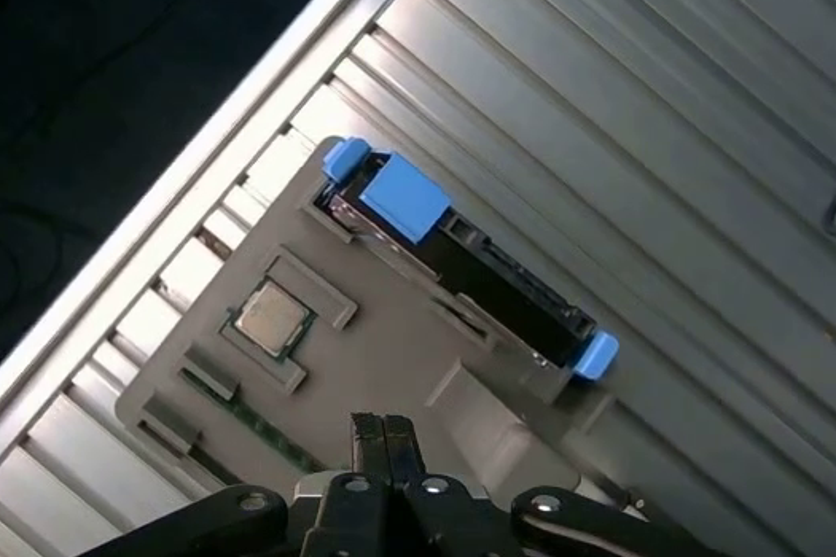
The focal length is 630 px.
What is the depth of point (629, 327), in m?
0.377
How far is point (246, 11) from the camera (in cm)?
120.5
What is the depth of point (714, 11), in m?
0.385
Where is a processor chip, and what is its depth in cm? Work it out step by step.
Location: (273, 319)
Edge pixels: (247, 300), (298, 338)
Apparent size = √((298 − 247)² + (338 − 300)²) = 64 px
True size ≈ 3.6 cm
Distance from the camera = focal length × true size ÷ apparent size = 630 × 3.6 ÷ 64 = 35.4 cm
